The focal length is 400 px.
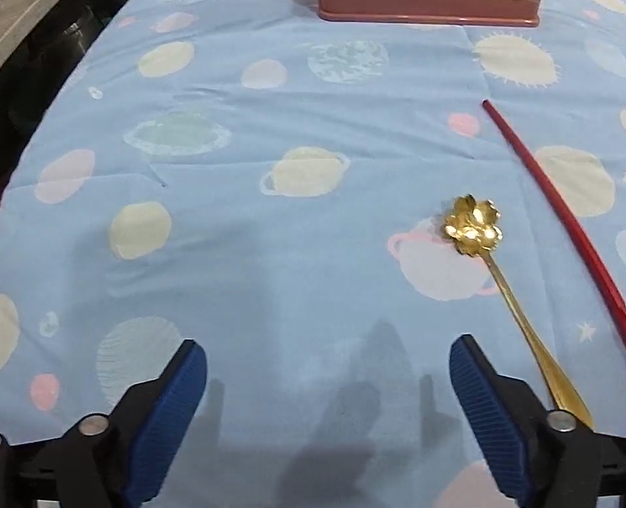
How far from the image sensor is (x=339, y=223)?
183 mm

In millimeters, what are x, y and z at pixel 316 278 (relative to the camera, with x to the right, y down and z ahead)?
(2, 11, 171)

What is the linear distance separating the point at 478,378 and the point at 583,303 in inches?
3.93

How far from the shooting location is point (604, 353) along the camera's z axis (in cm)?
14.0

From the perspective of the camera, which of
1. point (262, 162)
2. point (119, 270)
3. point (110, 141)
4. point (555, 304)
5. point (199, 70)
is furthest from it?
point (199, 70)

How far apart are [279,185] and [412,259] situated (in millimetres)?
74

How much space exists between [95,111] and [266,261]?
0.183 meters

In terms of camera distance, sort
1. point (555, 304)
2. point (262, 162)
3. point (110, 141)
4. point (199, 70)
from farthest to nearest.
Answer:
point (199, 70) > point (110, 141) > point (262, 162) > point (555, 304)

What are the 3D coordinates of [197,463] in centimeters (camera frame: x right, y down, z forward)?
(-4.5, 8.2, 13.8)

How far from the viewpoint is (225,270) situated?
0.177 metres

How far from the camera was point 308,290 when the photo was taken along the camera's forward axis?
0.169 m

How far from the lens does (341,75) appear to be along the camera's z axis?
23.4cm

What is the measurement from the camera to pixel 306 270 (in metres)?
0.174

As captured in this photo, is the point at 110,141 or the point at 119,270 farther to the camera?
the point at 110,141

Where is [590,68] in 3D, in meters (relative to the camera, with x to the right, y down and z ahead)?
(0.209, -0.138, 0.227)

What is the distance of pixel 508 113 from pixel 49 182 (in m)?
0.288

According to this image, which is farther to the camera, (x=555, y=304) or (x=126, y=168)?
(x=126, y=168)

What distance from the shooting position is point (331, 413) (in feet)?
0.474

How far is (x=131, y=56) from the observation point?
0.275 meters

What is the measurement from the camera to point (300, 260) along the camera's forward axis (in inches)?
6.94

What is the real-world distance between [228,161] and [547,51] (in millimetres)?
245

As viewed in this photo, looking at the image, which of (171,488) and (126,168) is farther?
(126,168)

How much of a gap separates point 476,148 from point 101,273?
0.671 feet
